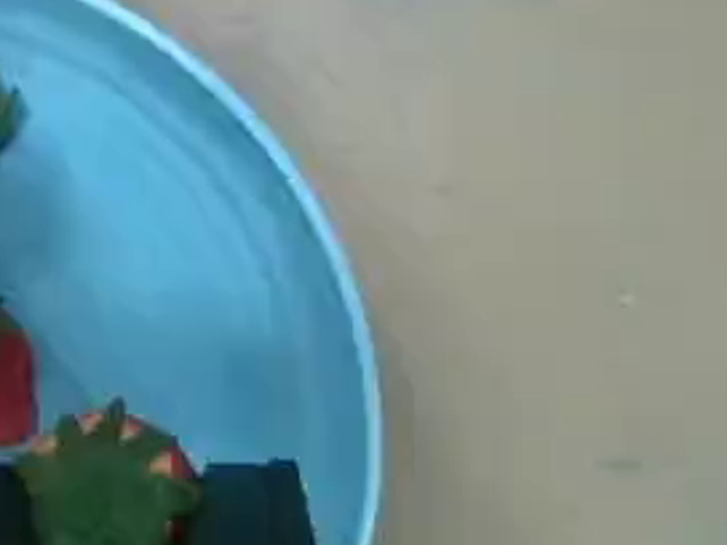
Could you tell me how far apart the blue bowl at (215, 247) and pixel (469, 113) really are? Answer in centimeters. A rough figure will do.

It's about 6 centimeters.

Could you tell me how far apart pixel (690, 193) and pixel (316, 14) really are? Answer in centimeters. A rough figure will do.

It's about 9 centimeters.

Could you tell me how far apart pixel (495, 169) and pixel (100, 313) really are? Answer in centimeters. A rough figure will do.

It's about 9 centimeters.

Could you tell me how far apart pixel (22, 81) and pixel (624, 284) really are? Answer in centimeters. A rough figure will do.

It's about 14 centimeters.

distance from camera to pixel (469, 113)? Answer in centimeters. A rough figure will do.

Close to 22 centimeters.

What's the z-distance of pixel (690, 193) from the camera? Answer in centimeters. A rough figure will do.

Around 24 centimeters.

